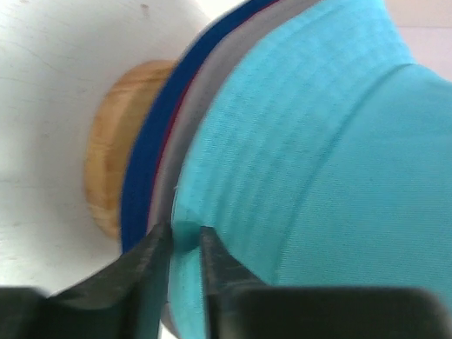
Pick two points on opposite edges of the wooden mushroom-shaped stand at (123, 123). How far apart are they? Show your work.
True size ≈ 11.6 cm
Endpoints: (94, 218), (143, 63)
Size in pixels = sqrt((143 - 94)^2 + (218 - 63)^2) = 163 px
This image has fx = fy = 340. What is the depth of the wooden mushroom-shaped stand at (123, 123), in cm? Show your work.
Depth = focal length * true size / size in pixels = 340 * 11.6 / 163 = 24.2 cm
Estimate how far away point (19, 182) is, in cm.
19.2
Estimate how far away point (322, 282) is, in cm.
13.5
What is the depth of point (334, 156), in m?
0.141
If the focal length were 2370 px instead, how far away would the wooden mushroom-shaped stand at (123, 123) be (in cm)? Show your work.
Depth = focal length * true size / size in pixels = 2370 * 11.6 / 163 = 168.7 cm
